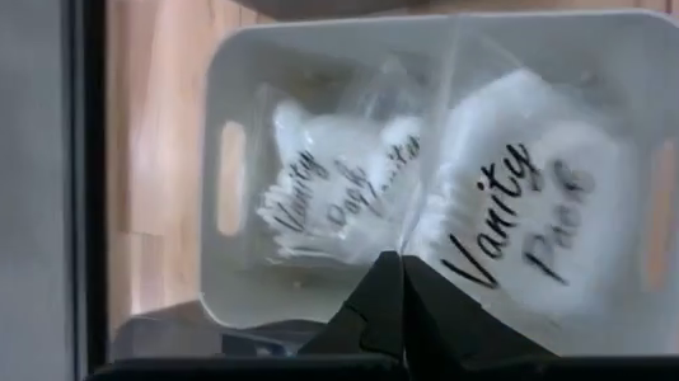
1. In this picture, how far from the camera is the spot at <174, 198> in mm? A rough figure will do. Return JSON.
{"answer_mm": 318}
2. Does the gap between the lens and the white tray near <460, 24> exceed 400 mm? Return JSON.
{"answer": false}
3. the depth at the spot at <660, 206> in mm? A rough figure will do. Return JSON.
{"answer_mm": 206}
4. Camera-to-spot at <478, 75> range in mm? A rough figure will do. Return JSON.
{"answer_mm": 188}
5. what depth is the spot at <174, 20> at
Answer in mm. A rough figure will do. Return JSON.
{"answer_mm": 313}
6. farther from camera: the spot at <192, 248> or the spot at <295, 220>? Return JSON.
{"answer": "spot at <192, 248>"}
